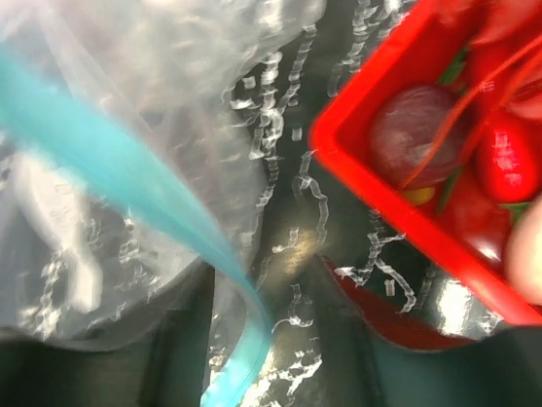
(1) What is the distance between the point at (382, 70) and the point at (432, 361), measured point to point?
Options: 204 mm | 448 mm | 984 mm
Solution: 204 mm
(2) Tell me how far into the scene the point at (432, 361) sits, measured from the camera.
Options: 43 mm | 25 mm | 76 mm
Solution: 43 mm
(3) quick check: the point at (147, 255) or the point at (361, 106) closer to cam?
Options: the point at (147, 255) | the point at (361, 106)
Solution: the point at (361, 106)
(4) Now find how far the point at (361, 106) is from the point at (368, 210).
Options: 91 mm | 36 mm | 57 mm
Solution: 91 mm
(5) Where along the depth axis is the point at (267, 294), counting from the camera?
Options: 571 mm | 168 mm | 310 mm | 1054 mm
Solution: 310 mm
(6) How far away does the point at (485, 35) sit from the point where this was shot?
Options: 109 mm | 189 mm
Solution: 189 mm
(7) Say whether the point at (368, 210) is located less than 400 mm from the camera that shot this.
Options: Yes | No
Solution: Yes
